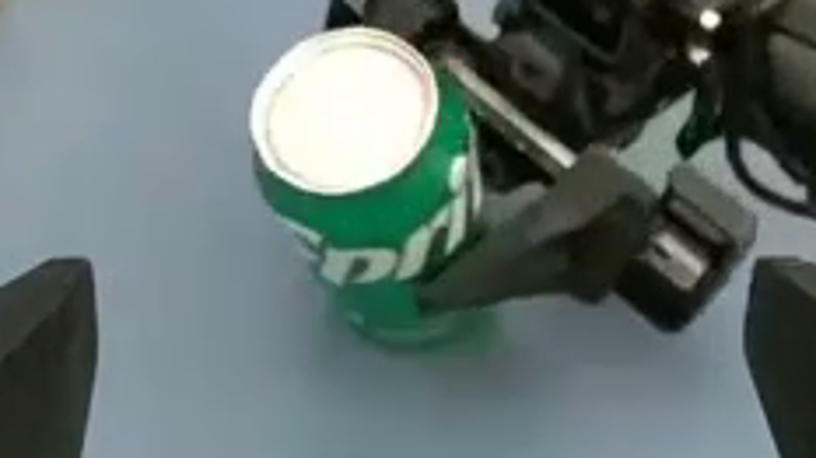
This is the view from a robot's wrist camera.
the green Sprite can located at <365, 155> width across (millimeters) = 65
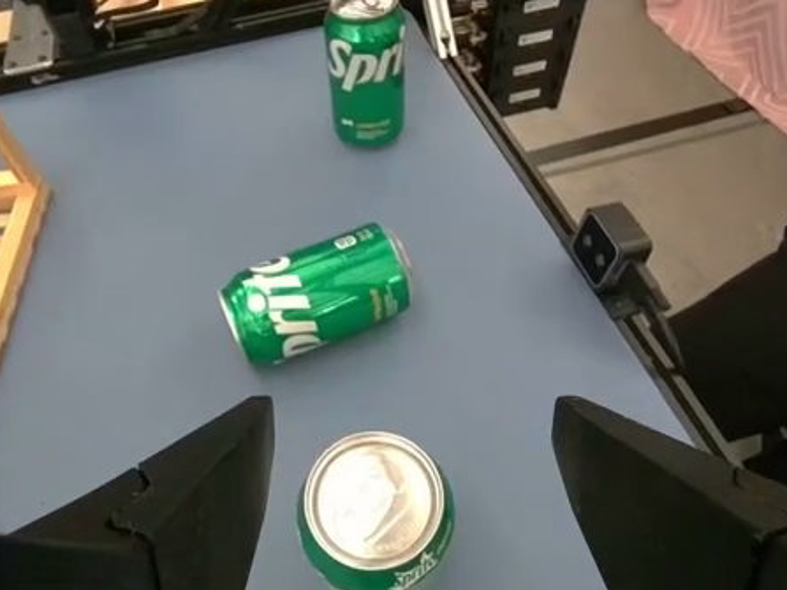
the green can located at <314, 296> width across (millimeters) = 65
